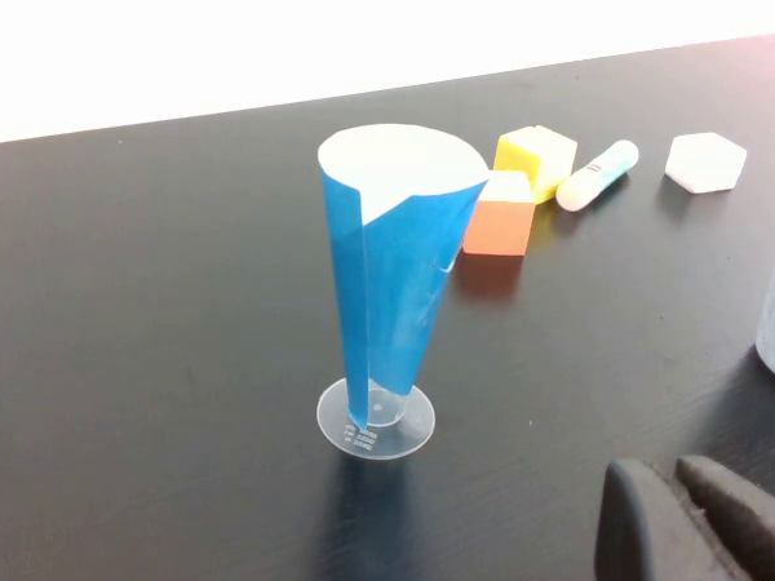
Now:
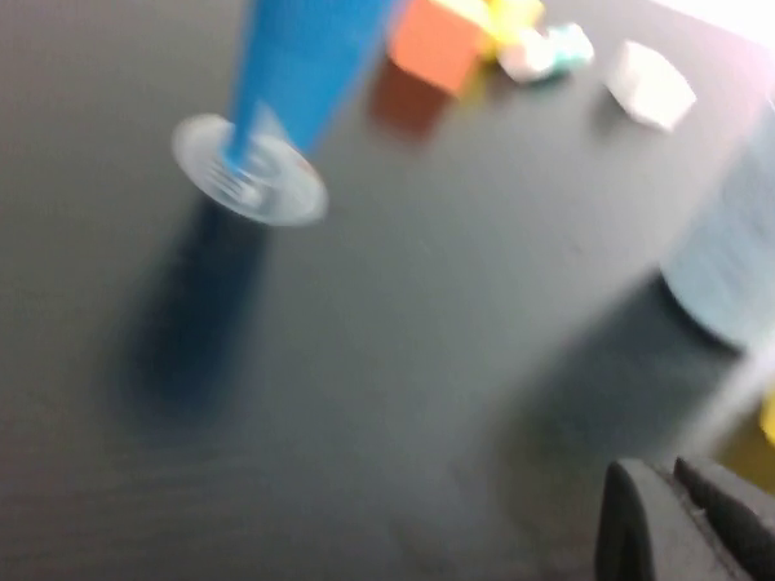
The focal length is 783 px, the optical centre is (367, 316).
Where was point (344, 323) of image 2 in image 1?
[483, 528]
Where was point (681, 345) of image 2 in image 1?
out of view
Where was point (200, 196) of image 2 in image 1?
[344, 459]
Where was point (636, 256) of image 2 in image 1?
[735, 346]
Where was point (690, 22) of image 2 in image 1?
[741, 45]
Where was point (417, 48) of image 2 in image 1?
[479, 235]
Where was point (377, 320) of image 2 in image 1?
[510, 514]
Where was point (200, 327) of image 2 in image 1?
[374, 577]
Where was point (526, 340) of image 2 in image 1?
hidden
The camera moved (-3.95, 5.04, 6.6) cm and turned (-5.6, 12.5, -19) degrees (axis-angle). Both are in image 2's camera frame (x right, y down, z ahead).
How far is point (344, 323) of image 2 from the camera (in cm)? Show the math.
In image 1: (483, 528)
Lens distortion: small
Without the rotation = (483, 528) rotated by (5.6, -12.5, 19) degrees = (252, 447)
Disparity in y = 447 - 323 = 124 px
Pixels from centre = 447 - 316 = 131 px
Depth = (focal length · move down - pixels from centre · move ahead) / disparity = (783 · 5.04 - 131 · 6.6) / 124 = (3946.32 - 864.6) / 124 = 3081.72 / 124 = 24.9 cm
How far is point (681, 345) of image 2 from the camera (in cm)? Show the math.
In image 1: out of view, so can't triangulate
Estimated depth ≈ 34.4 cm
